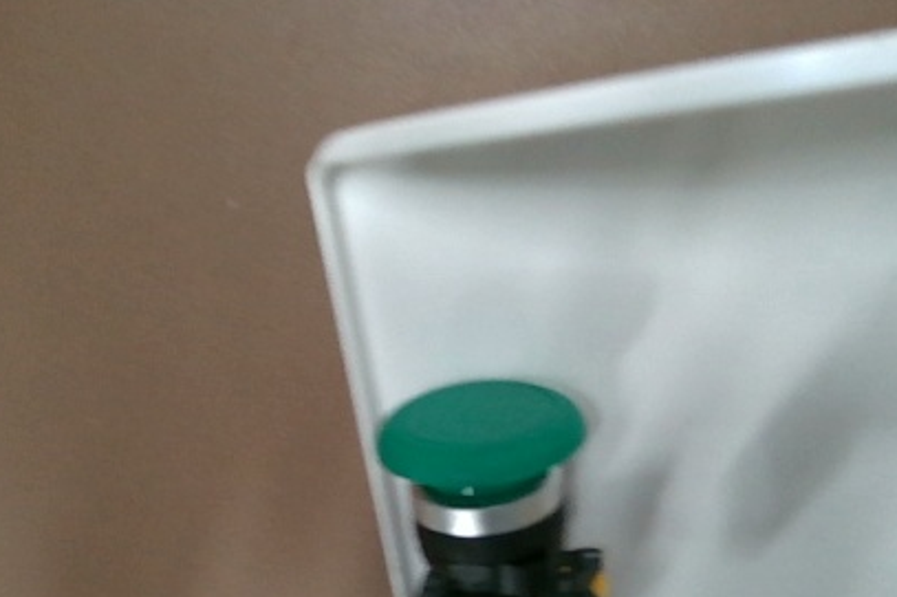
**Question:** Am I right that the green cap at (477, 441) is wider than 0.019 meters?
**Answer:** yes

